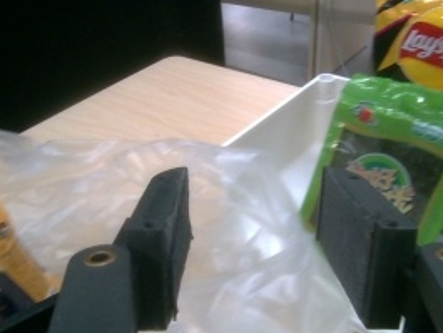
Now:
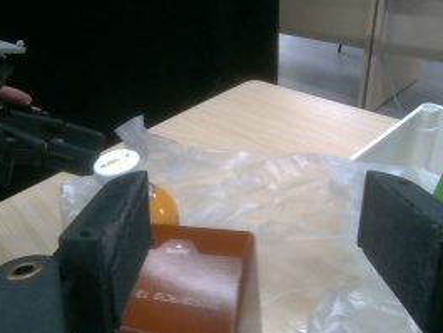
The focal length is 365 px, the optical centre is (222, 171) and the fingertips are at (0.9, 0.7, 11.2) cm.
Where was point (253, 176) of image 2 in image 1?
[118, 168]
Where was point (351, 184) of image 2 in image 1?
[220, 170]
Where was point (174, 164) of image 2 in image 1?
[27, 162]
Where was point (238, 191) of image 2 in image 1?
[106, 185]
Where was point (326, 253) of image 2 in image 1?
[204, 244]
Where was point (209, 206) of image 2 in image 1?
[73, 204]
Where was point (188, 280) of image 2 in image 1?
out of view
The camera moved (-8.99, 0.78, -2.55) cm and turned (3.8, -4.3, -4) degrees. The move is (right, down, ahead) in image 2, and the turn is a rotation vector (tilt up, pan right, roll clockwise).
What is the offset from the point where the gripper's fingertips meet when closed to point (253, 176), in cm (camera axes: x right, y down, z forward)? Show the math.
Same point in image 1: (118, 168)
Lens distortion: small
Corrected for the turn = (118, 168) rotated by (-3.8, 4.3, 4) degrees = (147, 186)
Shift in x = 147 - 253 = -106 px
Pixels from centre = 147 - 222 = -75 px
Depth = (focal length * move right - pixels from centre * move ahead) / shift = (365 * (-8.99) - (-75) * (-2.55)) / (-106) = (-3281.35 - 191.25) / (-106) = -3472.6 / (-106) = 32.8 cm
Right of the camera = (x - centre x) * depth / focal length = (253 - 222) * 32.8 / 365 = 2.8 cm
Down from the camera = (y - centre y) * depth / focal length = (176 - 171) * 32.8 / 365 = 0.4 cm
From the fingertips = (right, down, depth) - fingertips = (2.8, 0.4, 32.8) - (0.9, 0.7, 11.2) = (1.9, -0.3, 21.6) cm
Between the fingers? no
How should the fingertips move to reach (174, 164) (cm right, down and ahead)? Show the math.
Same point in image 1: (27, 162)
Lens distortion: small
Corrected for the turn = (27, 162) rotated by (-3.8, 4.3, 4) degrees = (61, 174)
Shift in x = 61 - 174 = -113 px
Pixels from centre = 61 - 222 = -161 px
Depth = (focal length * move right - pixels from centre * move ahead) / shift = (365 * (-8.99) - (-161) * (-2.55)) / (-113) = (-3281.35 - 410.55) / (-113) = -3691.9 / (-113) = 32.7 cm
Right of the camera = (x - centre x) * depth / focal length = (174 - 222) * 32.7 / 365 = -4.3 cm
Down from the camera = (y - centre y) * depth / focal length = (164 - 171) * 32.7 / 365 = -0.6 cm
From the fingertips = (right, down, depth) - fingertips = (-4.3, -0.6, 32.7) - (0.9, 0.7, 11.2) = (-5.2, -1.3, 21.5) cm
Between the fingers? no
